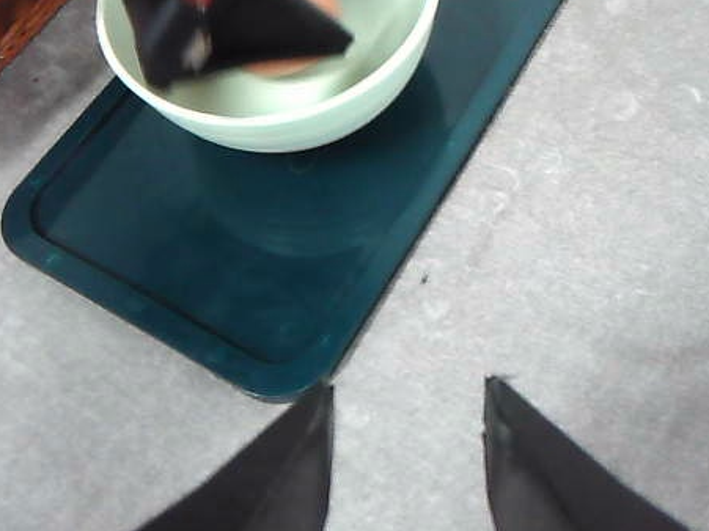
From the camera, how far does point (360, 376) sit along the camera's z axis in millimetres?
273

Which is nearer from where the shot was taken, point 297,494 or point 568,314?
point 297,494

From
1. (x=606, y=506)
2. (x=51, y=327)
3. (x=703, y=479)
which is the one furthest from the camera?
(x=51, y=327)

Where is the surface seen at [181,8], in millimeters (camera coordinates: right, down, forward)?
(-57, -85, 238)

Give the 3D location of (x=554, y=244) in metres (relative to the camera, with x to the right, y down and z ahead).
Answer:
(0.080, -0.008, 0.282)

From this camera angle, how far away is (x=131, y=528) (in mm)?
263

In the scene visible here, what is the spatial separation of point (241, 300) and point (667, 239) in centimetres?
17.1

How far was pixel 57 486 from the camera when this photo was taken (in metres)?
0.273

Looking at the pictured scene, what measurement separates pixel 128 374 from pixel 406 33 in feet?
0.582

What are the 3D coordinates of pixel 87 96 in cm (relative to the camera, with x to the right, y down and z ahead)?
(-12.5, -8.0, 34.2)

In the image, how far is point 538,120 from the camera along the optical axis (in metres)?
0.305

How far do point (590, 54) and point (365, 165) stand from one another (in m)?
0.116

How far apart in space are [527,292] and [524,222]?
0.101ft

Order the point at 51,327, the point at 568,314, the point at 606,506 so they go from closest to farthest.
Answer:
the point at 606,506 → the point at 568,314 → the point at 51,327

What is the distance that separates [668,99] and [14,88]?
30.3 centimetres

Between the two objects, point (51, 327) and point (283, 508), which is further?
point (51, 327)

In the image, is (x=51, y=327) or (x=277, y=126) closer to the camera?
(x=277, y=126)

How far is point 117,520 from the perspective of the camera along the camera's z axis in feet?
0.869

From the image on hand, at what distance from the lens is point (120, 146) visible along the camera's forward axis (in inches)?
12.79

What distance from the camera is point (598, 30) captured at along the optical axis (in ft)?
1.044

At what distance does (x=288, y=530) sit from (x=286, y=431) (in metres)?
0.016

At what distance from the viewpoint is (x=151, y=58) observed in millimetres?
255

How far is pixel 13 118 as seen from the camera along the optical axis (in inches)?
13.49
